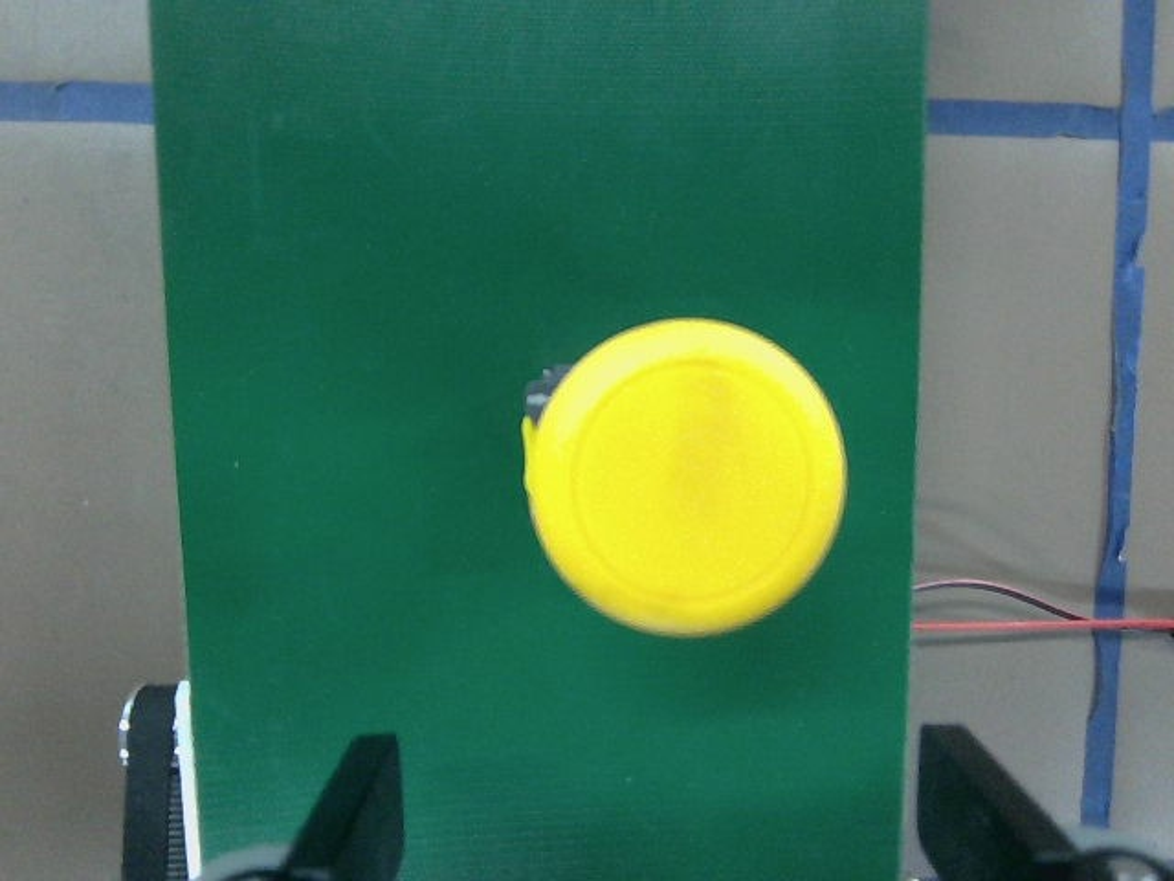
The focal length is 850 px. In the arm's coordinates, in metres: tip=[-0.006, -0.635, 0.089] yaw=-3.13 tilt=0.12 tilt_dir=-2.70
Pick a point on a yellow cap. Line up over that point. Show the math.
Yellow cap: at (683, 476)
Going straight down, the gripper lands at: (637, 710)
Gap right in the image ≈ 0.003 m
Gap up in the image ≈ 0.053 m
Image right, in the arm's axes = (cos(yaw), sin(yaw)) = (cos(-3.13), sin(-3.13)) = (-1.000, -0.012)
Image up, in the arm's axes = (-sin(yaw), cos(yaw)) = (0.012, -1.000)
Move = gap right × image right + gap up × image up = 0.003 × (-1.000, -0.012) + 0.053 × (0.012, -1.000) = (-0.002, -0.053) m
New position = tip + move = (-0.006, -0.635) + (-0.002, -0.053) = (-0.008, -0.688) m
Distance to move = √((-0.002)² + (-0.053)²) = 0.053 m
Lined up already (within 0.02 m)? 0.053 ≥ 0.02, so no
